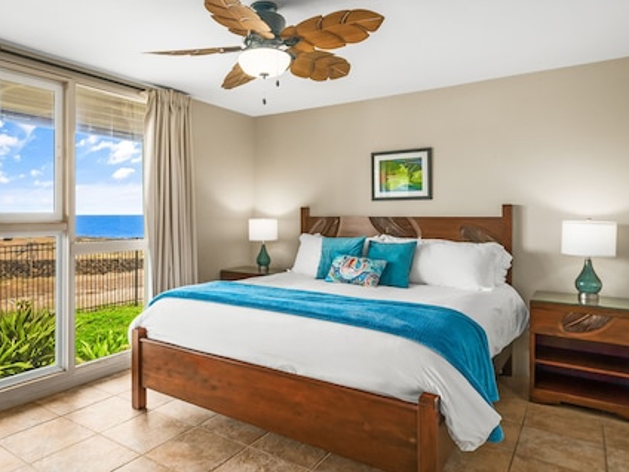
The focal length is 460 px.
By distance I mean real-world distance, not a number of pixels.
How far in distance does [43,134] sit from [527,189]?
12.5 ft

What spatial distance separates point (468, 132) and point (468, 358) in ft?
8.05

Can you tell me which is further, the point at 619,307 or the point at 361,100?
the point at 361,100

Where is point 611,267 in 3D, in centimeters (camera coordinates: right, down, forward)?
(217, 23, 357)

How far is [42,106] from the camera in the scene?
3260 mm

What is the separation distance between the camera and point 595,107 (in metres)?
3.61

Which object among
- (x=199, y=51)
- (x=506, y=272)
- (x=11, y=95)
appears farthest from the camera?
(x=506, y=272)

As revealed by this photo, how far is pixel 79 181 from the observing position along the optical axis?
3.48 metres

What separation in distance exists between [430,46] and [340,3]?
94 centimetres

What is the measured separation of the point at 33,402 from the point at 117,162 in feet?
6.55

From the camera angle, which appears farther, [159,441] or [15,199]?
[15,199]

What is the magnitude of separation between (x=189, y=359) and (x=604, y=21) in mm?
3218

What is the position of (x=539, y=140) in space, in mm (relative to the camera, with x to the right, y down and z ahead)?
(1769, -761, 3799)

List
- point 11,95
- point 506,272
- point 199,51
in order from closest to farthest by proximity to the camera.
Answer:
point 199,51
point 11,95
point 506,272

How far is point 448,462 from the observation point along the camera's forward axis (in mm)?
2510

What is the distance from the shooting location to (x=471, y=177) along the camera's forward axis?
13.3 ft

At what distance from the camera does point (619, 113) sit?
3532mm

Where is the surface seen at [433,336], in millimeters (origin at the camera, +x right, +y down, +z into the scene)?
(526, 448, 2099)

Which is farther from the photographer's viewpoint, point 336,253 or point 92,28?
point 336,253

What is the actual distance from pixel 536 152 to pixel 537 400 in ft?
6.18

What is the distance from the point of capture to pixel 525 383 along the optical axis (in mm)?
3703

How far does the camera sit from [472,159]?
405 cm

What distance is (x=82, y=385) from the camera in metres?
3.47
